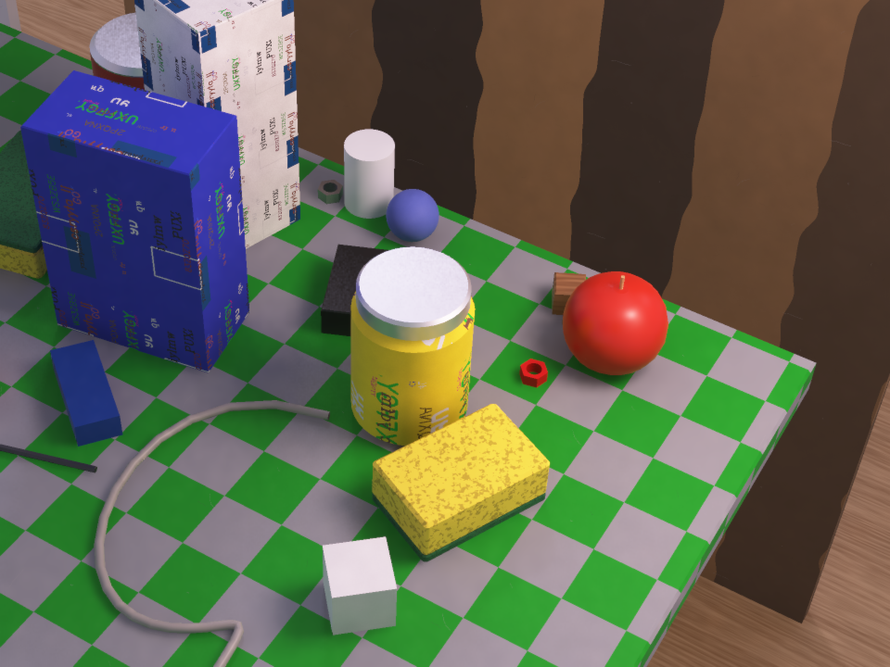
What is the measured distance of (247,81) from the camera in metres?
1.021

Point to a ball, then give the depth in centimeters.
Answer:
(413, 215), 110.2 centimeters

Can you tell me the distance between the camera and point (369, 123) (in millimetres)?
1658

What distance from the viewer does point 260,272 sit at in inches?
43.32

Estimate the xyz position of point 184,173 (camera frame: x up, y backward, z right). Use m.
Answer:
(0.091, -0.914, -0.149)

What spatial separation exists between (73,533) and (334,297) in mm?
232

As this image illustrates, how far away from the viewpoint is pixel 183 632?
0.891 meters

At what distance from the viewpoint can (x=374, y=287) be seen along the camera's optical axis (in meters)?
0.937

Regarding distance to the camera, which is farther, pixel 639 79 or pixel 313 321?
pixel 639 79

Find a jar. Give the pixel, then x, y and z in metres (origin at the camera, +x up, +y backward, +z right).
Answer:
(411, 344), at (-0.006, -0.929, -0.020)

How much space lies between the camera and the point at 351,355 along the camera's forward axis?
0.973 m

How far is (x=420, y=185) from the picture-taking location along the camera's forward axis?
5.499 ft

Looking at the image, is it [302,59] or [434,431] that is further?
[302,59]

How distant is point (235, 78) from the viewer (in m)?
1.011

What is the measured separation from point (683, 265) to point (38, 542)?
0.799 metres

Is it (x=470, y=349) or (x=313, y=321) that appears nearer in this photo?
(x=470, y=349)

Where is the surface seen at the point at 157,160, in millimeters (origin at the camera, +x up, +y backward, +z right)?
(100, -921, -166)

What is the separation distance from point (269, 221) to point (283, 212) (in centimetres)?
1.2

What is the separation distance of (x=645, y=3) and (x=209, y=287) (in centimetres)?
56.9
